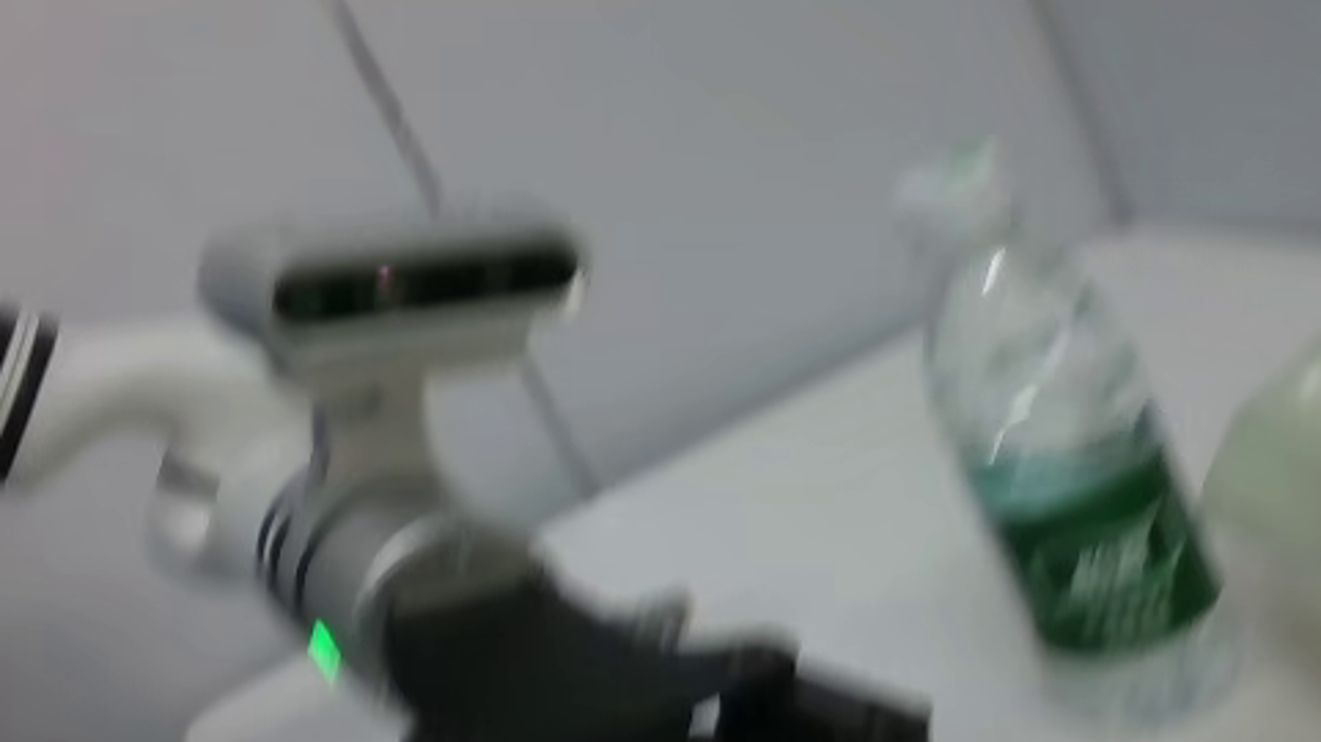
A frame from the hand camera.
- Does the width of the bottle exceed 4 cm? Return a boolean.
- True
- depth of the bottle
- 45.1 cm
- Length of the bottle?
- 17.3 cm
